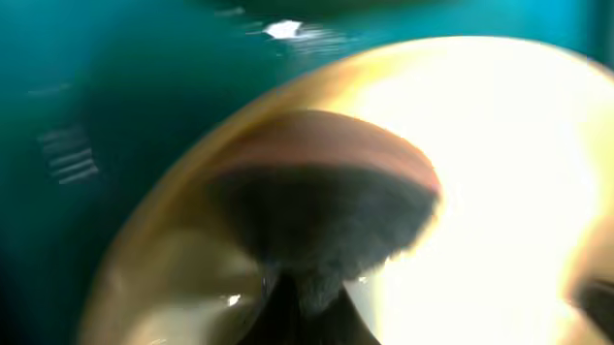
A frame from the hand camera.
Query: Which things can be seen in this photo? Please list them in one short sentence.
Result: A pale, rounded plate, a dark grey object with a reddish-brown top, and a background surface are visible.
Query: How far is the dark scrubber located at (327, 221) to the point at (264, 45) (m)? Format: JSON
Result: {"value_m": 0.050}
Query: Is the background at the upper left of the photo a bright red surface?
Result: No, it is teal.
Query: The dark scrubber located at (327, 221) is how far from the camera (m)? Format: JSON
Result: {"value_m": 0.087}
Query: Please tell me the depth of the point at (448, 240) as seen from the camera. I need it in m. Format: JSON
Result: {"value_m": 0.107}
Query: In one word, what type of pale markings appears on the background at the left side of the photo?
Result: Streaks
